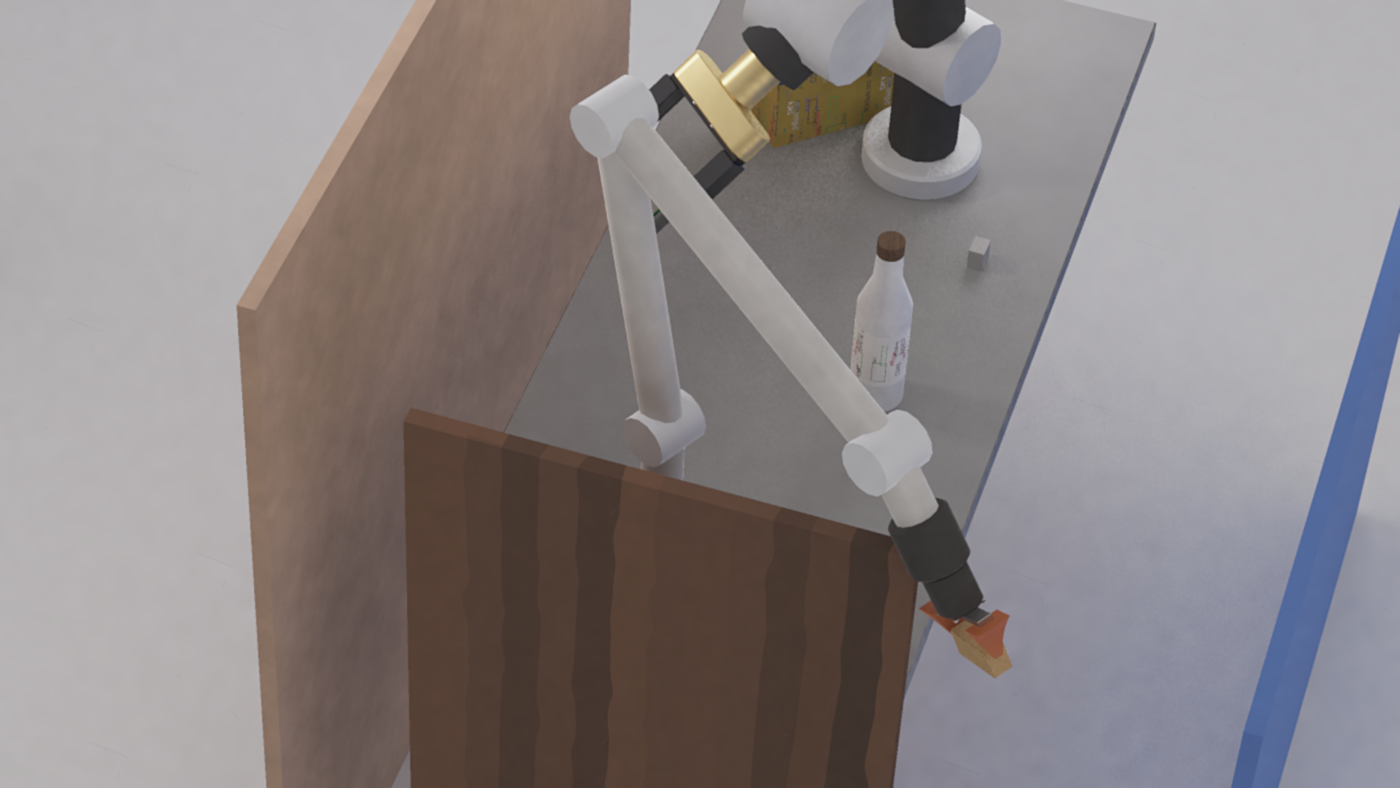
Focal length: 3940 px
How far from the surface at [794, 363] is the box at [978, 652]?
33 cm
For this photo, is the block at [978, 254] or the surface at [1090, 0] closer to the camera?
the block at [978, 254]
i need the depth for the surface at [831, 128]
461 cm
If you stretched a string from the bottle at [883, 325] straight to the block at [978, 254], how long would it be?
28 cm
Can you tell me whether the surface at [147, 300] or the surface at [877, 371] is closer to the camera?
the surface at [877, 371]
Looking at this photo, what's the depth of the box at [978, 652]?
379 cm
